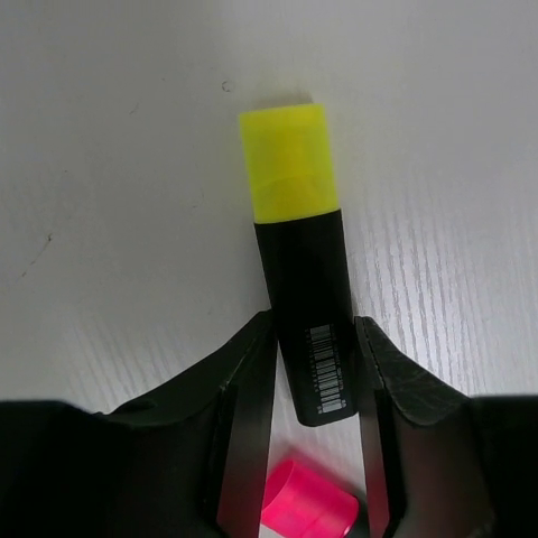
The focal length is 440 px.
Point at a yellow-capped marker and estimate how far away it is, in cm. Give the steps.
Position in the image: (286, 140)
Endpoints: (280, 108), (297, 217)
Span in the image = sqrt((297 - 280)^2 + (217 - 108)^2) = 110 px
Physical span ≈ 3.2 cm
Depth = focal length * physical span / span in the image = 440 * 3.2 / 110 = 12.8 cm
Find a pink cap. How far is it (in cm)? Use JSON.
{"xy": [303, 504], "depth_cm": 15.7}
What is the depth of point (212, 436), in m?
0.064
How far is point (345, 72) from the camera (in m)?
0.137
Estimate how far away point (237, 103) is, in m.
0.136
